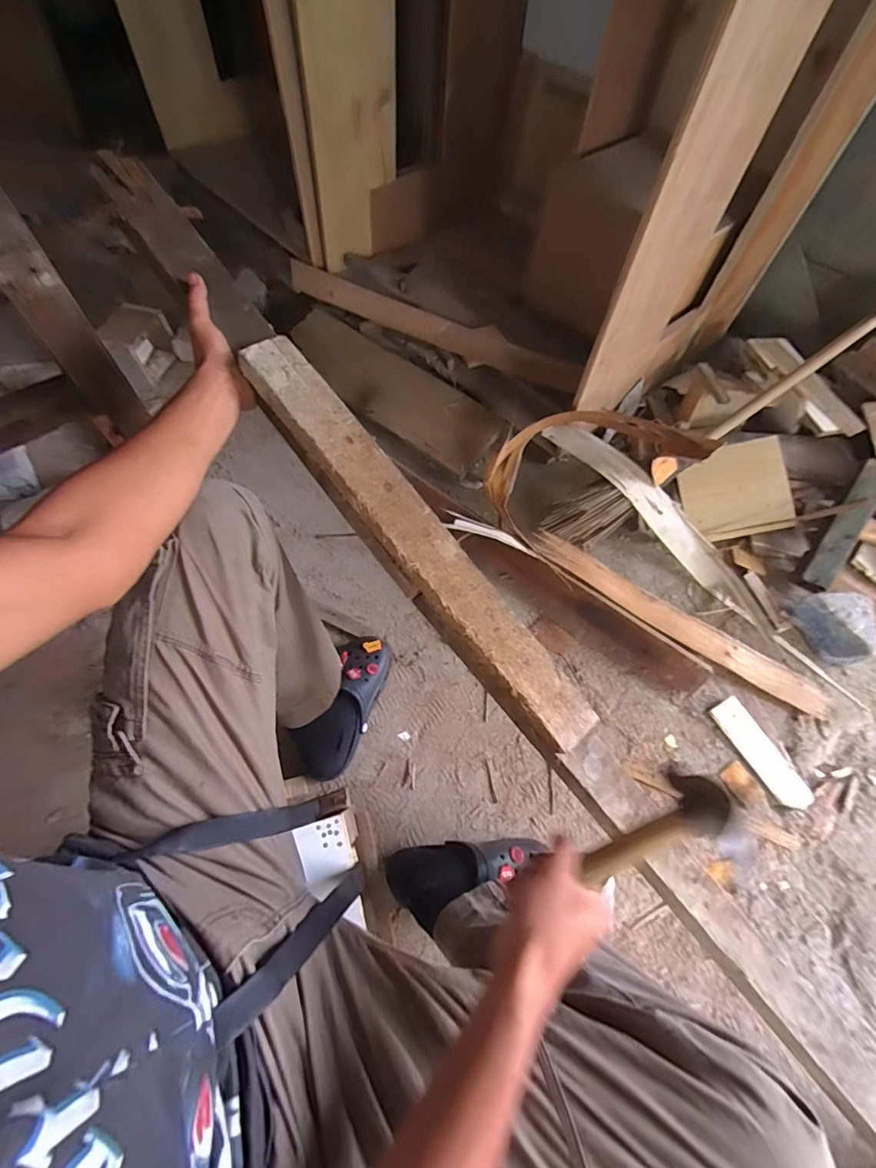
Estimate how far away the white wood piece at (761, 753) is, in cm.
82.5
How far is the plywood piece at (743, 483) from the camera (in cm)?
99.8
